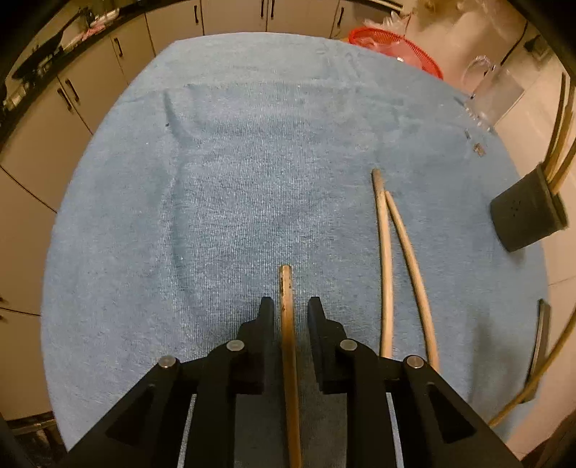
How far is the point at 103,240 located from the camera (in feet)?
0.41

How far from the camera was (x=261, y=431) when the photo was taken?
0.335 ft

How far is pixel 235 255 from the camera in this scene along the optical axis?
13.5 centimetres

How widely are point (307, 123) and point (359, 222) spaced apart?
103mm

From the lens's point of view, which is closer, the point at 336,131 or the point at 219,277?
the point at 219,277

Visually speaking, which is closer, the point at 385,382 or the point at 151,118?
the point at 385,382

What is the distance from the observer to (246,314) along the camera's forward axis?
0.410 ft

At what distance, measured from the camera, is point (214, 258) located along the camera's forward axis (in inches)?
5.23

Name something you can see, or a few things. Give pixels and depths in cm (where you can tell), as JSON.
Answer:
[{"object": "brown chopstick", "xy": [285, 316], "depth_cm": 12.4}, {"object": "blue cloth", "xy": [252, 172], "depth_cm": 15.4}, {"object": "flat black strip", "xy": [540, 335]}, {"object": "red basket", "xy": [396, 47]}, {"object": "clear glass jug", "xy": [494, 93]}]

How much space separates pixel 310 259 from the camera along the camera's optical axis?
5.50 inches

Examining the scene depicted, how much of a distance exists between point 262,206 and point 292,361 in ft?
0.33

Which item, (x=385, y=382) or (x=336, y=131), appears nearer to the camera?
(x=385, y=382)

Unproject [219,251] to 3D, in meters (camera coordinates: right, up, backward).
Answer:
(-0.043, -0.003, -0.134)

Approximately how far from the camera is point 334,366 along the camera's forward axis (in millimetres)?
73

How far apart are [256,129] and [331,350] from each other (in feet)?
0.57

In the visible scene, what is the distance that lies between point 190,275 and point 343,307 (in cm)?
9.8

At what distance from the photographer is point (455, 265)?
0.15 meters

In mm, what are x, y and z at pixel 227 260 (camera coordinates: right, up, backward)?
(-37, -8, -133)
